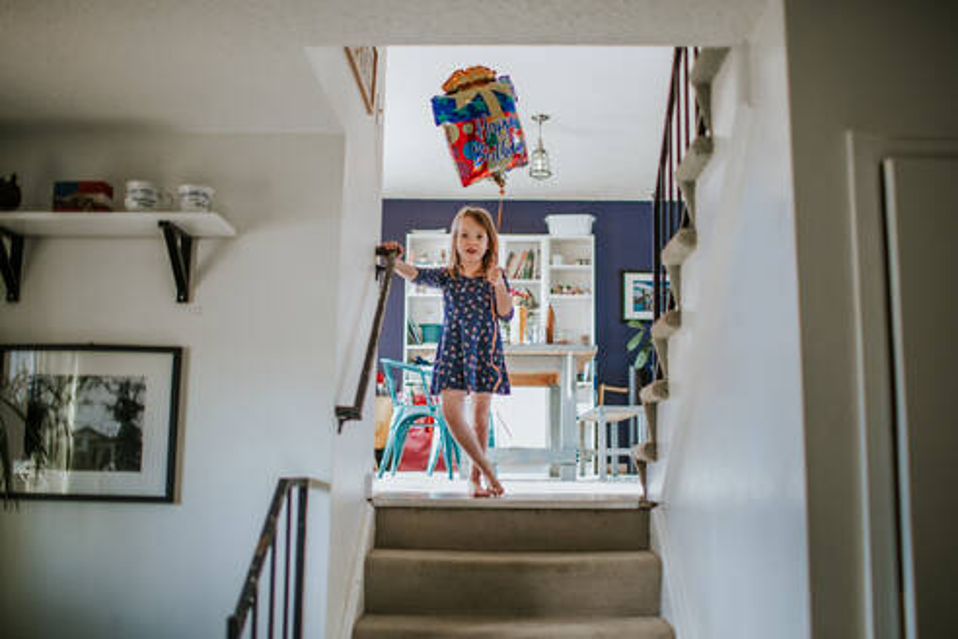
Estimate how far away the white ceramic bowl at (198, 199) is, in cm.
232.4
